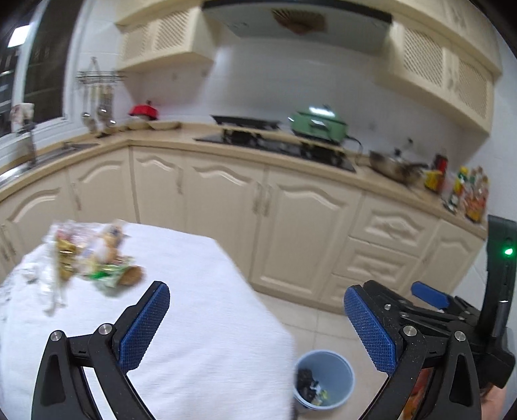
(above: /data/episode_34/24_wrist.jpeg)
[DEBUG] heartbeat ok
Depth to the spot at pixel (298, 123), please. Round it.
Close to 0.88 meters.
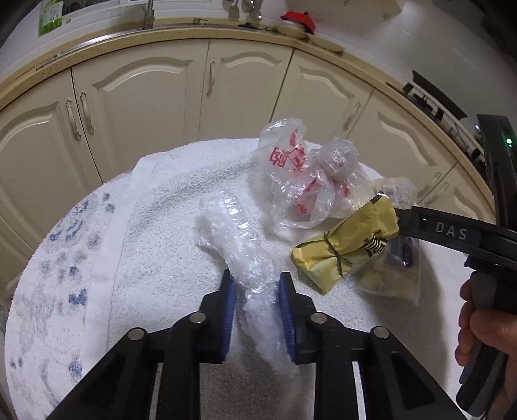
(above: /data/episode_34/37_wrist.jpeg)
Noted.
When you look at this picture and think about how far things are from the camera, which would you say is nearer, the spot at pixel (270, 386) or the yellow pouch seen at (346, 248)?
Should be the spot at pixel (270, 386).
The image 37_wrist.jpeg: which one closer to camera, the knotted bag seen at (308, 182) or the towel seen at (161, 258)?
I'd say the towel.
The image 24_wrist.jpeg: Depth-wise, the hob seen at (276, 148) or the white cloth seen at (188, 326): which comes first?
Going with the white cloth.
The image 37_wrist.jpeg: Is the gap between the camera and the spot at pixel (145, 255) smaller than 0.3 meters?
Yes
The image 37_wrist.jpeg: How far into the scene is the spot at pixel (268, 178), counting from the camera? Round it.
Approximately 0.19 meters.
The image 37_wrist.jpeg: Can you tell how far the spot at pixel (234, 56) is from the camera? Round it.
Around 0.63 meters.
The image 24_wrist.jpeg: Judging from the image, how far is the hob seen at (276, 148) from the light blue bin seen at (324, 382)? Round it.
About 1.05 meters, straight-line.
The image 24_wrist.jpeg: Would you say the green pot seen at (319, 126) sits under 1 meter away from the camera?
Yes
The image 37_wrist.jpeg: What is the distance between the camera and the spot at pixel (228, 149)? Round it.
The camera is 0.21 meters from the spot at pixel (228, 149).
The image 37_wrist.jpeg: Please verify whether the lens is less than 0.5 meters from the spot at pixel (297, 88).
No
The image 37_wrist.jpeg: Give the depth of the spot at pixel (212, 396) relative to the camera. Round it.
Looks like 0.09 meters.
